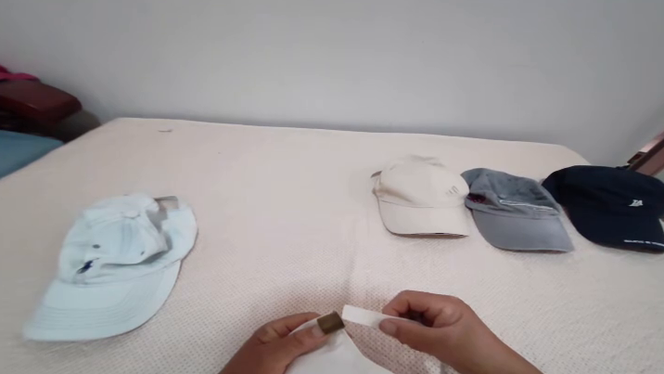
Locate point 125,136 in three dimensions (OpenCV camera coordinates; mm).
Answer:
(-498, -158, 773)

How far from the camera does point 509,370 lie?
18.7 centimetres

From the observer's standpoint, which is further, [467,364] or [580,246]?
[580,246]

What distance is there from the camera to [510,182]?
2.034 ft

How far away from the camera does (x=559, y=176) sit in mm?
600

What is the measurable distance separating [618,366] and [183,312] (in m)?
0.534

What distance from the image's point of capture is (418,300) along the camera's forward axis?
23.8 cm

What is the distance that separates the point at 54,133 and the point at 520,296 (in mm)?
1055

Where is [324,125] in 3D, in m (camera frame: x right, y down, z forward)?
(-0.017, -0.219, 0.850)

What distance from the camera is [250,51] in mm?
752

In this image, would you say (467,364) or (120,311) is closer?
(467,364)

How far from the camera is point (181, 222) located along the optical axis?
0.495 meters

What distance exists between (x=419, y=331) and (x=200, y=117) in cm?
87.1

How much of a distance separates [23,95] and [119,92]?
18.7cm

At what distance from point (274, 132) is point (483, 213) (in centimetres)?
57.5

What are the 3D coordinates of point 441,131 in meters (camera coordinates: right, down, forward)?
(0.308, -0.202, 0.837)

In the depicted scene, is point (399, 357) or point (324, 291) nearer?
point (399, 357)

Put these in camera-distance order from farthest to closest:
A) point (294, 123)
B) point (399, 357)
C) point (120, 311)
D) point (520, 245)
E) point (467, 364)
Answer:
point (294, 123) → point (520, 245) → point (120, 311) → point (399, 357) → point (467, 364)

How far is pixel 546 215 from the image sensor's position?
47.6cm

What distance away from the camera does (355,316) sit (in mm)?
235

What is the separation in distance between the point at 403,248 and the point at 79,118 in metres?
0.883

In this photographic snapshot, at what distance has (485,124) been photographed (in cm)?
83.3

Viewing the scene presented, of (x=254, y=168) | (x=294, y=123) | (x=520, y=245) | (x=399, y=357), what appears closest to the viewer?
(x=399, y=357)
